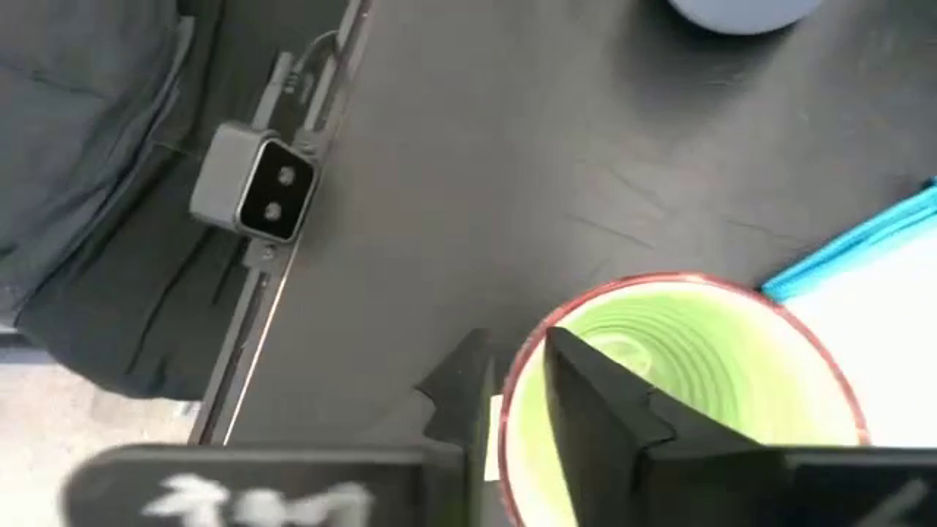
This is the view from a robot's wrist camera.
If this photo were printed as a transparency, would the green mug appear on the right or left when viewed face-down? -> left
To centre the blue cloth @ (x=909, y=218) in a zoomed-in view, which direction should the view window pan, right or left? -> right
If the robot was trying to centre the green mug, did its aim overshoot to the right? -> no
